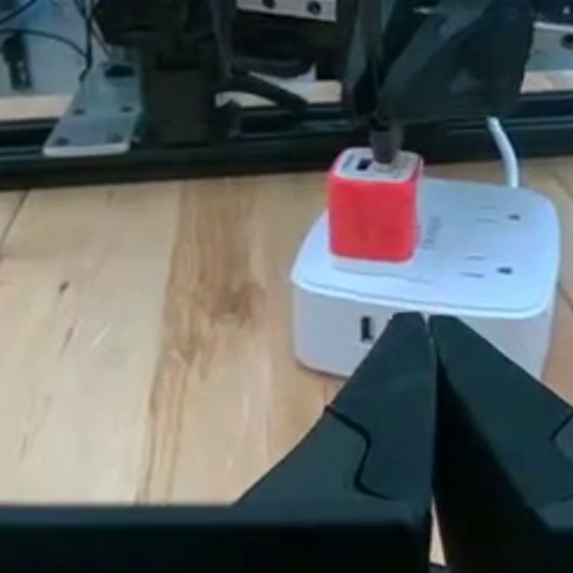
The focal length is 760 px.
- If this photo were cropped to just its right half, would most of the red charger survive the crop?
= yes
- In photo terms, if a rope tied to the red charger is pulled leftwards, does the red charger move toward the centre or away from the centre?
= toward the centre
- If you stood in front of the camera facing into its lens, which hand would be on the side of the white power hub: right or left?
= left
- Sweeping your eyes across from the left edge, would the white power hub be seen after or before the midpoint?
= after
